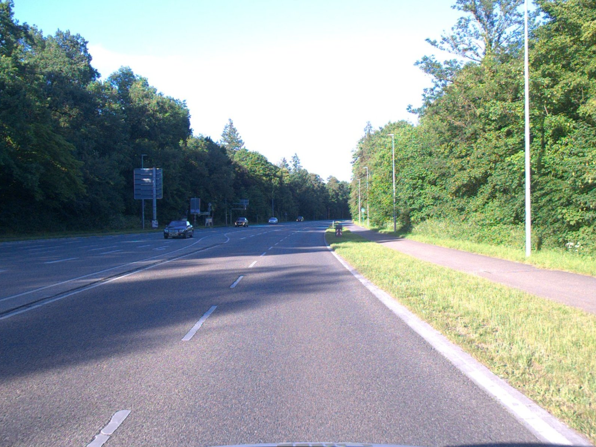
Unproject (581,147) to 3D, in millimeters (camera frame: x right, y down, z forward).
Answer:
(10512, -2677, 22387)

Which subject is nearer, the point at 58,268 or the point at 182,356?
the point at 182,356

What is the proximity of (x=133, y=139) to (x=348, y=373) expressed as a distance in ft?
248

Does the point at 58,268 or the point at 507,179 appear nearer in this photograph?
the point at 58,268

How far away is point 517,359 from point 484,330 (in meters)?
1.73

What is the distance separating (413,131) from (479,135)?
1725 cm

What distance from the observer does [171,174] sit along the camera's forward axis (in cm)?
7438

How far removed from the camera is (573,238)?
19333mm

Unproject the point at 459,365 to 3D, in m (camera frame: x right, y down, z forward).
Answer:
(1.79, 1.50, 6.70)

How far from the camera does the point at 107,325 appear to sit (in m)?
8.94

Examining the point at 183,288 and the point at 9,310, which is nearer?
the point at 9,310

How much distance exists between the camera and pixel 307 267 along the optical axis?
20.0m

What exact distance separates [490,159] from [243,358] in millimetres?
28371

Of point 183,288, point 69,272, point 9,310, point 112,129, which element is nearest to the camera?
point 9,310

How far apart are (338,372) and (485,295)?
718 centimetres

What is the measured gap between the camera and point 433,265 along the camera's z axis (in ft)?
66.0

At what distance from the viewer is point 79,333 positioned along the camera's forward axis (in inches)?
327

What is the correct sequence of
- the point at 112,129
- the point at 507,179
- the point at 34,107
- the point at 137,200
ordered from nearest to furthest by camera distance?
the point at 507,179 → the point at 34,107 → the point at 112,129 → the point at 137,200

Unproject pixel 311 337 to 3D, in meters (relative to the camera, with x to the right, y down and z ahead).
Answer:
(0.18, 1.47, 8.12)

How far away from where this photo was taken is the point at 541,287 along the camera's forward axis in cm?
1392

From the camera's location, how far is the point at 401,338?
822 cm

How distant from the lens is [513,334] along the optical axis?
8.62 m

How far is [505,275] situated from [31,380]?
13623mm
